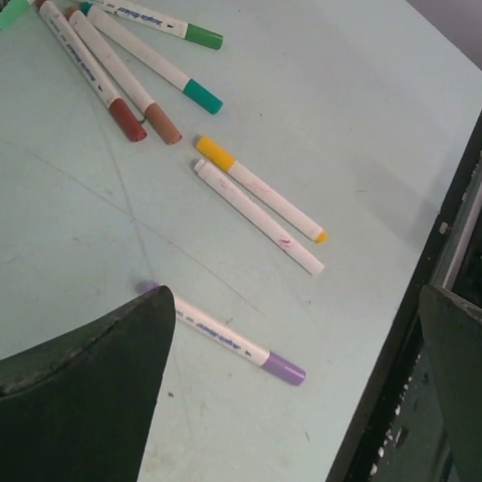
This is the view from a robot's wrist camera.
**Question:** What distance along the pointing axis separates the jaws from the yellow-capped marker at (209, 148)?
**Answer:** 17.9 cm

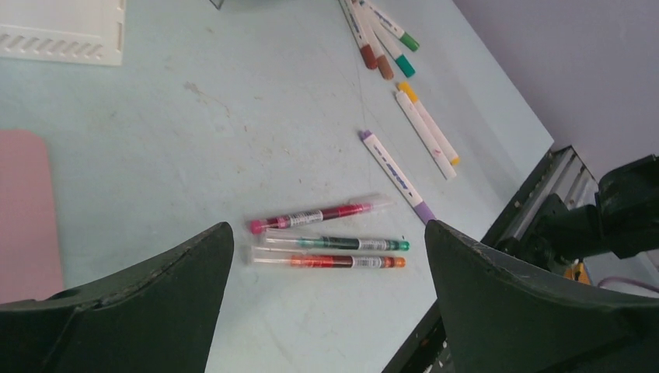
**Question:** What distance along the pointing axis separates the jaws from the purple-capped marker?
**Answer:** 17.3 cm

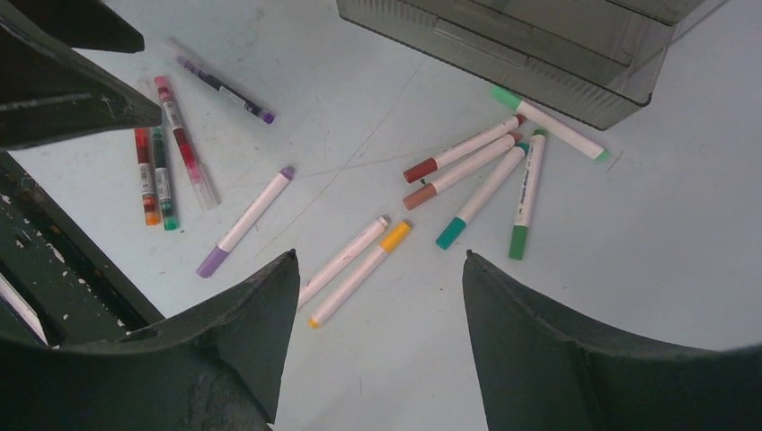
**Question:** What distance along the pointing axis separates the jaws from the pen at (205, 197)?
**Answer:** 15.7 cm

